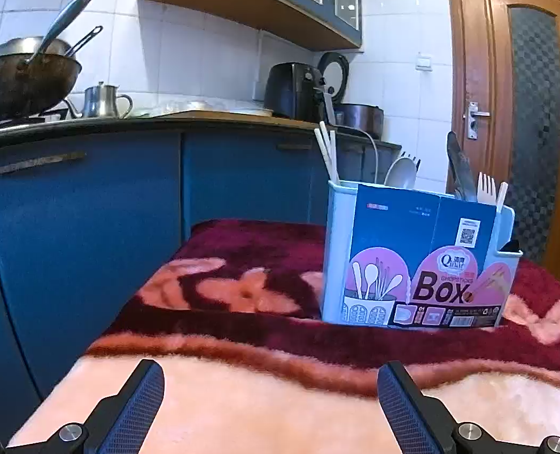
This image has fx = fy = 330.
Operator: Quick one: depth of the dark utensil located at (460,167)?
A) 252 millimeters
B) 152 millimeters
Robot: A
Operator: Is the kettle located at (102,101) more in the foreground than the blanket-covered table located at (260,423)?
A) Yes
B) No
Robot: B
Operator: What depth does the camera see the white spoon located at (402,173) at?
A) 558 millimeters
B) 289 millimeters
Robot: B
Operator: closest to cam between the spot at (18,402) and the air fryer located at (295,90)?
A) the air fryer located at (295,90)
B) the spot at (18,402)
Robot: B
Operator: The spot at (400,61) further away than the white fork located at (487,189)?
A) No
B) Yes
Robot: B
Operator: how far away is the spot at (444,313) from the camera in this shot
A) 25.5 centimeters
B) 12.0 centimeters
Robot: A
